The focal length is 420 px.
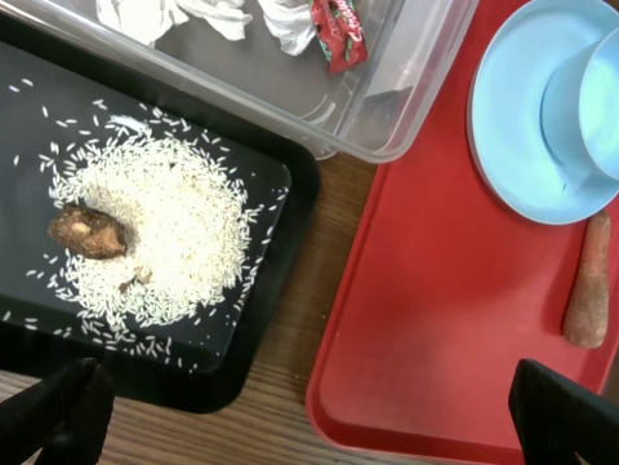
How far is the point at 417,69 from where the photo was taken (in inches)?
9.17

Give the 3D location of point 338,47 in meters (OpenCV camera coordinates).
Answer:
(0.018, -0.117, 0.265)

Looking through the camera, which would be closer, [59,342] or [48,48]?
[48,48]

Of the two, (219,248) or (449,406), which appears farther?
(449,406)

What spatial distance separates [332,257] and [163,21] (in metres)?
0.194

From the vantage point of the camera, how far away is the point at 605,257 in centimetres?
37.3

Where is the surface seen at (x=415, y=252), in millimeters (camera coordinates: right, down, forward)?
(87, 16, 342)

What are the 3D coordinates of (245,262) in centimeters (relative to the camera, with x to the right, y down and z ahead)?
(-4.6, 2.2, 30.3)

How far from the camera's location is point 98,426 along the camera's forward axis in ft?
0.301

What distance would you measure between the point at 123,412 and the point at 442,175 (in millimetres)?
301

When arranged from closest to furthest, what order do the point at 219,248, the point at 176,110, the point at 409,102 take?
the point at 409,102, the point at 176,110, the point at 219,248

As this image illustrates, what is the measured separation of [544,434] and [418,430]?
0.320 metres

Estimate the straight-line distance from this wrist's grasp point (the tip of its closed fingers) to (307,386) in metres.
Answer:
0.239

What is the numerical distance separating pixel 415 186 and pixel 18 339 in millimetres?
297

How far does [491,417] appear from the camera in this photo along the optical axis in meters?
0.389

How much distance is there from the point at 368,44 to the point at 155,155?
0.544 feet

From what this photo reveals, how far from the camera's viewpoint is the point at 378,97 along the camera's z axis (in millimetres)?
268

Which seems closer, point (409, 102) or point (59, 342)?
point (409, 102)

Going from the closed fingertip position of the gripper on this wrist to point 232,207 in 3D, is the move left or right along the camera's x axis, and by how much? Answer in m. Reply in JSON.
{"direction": "left", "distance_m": 0.053}

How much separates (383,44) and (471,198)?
0.476ft

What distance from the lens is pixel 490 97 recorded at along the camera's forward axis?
337 mm

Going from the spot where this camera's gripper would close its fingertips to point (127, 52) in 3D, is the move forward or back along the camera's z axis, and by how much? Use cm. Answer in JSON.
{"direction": "forward", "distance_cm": 8.4}

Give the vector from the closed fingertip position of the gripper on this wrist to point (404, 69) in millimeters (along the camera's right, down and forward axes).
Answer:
(56, -130, 151)

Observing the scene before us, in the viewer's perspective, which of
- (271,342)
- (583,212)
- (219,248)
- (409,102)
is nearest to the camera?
(409,102)

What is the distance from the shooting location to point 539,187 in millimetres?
363

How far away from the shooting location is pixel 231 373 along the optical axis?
0.980ft

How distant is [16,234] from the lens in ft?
0.856
